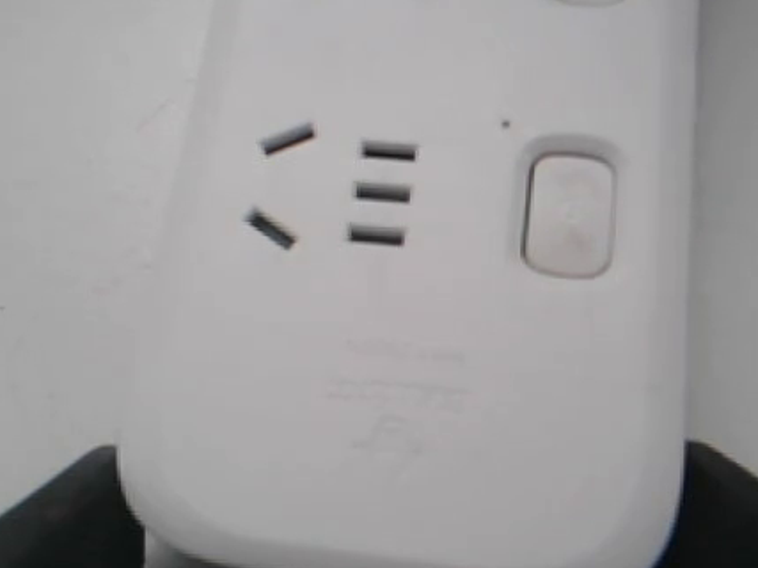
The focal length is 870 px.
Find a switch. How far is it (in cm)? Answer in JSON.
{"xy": [567, 244], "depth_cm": 10.5}
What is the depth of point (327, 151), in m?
0.111
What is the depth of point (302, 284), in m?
0.105
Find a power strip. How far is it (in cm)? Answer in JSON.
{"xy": [409, 384], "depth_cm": 9.9}
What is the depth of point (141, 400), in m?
0.102
